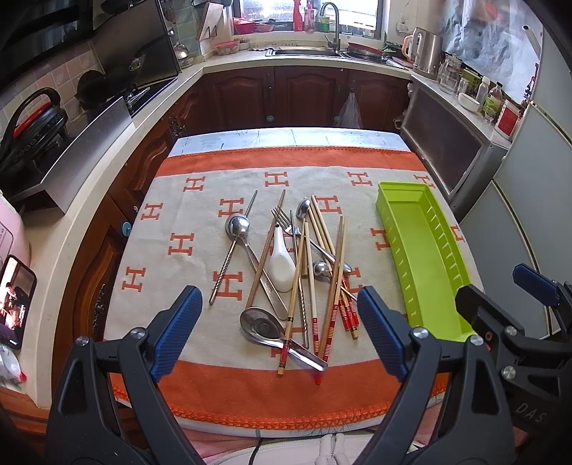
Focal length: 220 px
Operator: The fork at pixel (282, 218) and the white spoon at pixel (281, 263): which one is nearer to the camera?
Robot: The white spoon
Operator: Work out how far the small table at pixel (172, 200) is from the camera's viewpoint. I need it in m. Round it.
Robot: Approx. 0.41 m
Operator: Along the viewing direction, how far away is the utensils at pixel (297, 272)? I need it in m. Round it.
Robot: Approx. 0.31 m
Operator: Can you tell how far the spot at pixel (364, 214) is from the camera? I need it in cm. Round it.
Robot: Approx. 38 cm
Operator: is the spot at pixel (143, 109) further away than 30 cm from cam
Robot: Yep
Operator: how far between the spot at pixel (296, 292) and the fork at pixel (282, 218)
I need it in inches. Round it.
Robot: Approx. 5 in
